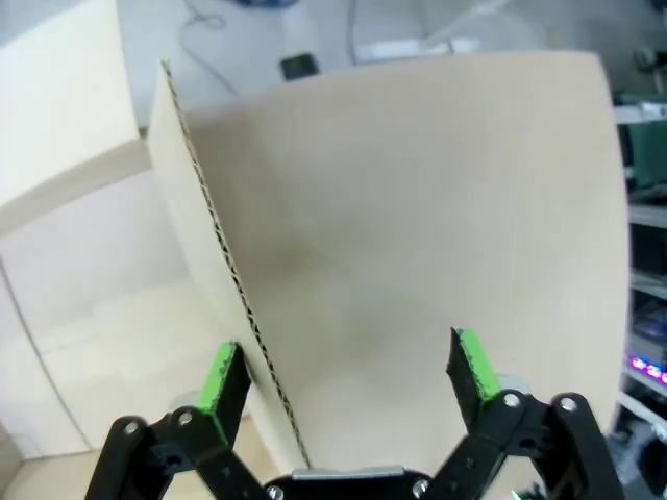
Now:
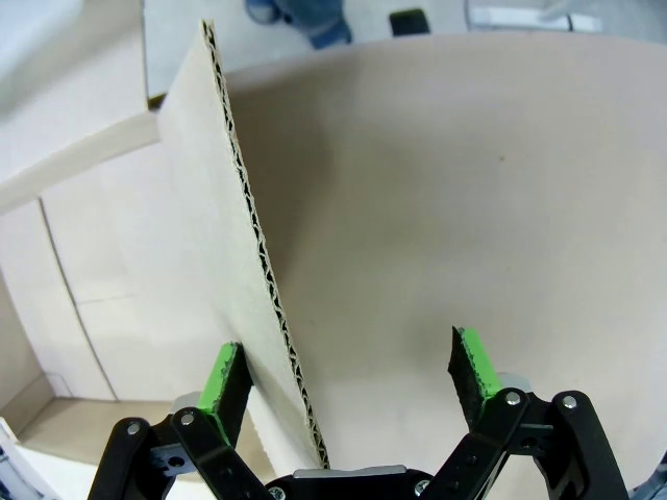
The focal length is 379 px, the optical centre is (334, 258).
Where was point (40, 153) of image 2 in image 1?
[28, 185]
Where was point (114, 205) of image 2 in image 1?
[75, 248]
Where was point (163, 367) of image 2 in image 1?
[135, 403]
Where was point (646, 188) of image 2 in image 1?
[533, 168]
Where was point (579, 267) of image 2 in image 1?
[489, 242]
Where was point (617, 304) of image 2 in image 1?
[528, 268]
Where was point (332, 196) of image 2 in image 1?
[276, 214]
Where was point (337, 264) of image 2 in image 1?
[286, 272]
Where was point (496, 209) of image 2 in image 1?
[411, 206]
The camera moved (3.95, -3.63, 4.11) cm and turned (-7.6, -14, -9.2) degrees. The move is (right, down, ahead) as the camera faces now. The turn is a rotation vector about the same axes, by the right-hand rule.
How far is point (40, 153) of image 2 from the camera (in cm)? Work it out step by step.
Same point in image 1: (28, 185)
Lens distortion: too large to triangulate
Depth ≈ 16.6 cm
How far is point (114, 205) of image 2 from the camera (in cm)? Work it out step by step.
Same point in image 1: (75, 248)
Lens distortion: too large to triangulate
Depth ≈ 28.8 cm
